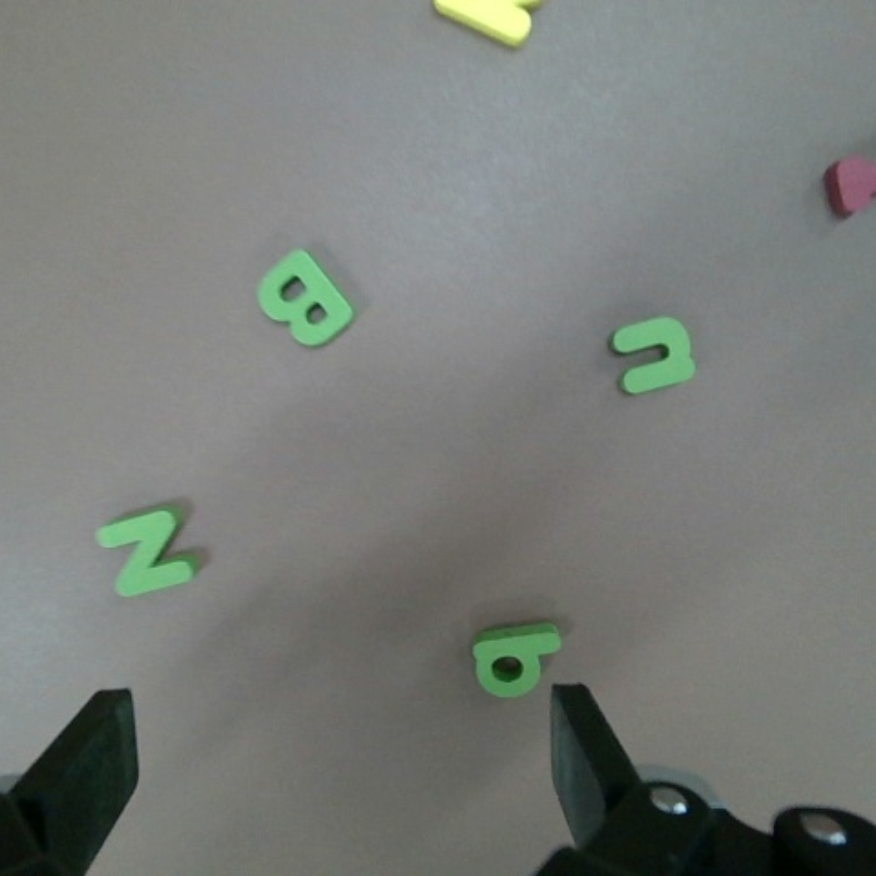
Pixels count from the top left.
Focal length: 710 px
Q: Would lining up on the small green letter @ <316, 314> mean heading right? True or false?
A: False.
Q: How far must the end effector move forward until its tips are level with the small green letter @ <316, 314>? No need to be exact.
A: ~4 in.
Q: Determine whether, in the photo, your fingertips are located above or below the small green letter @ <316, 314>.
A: Below.
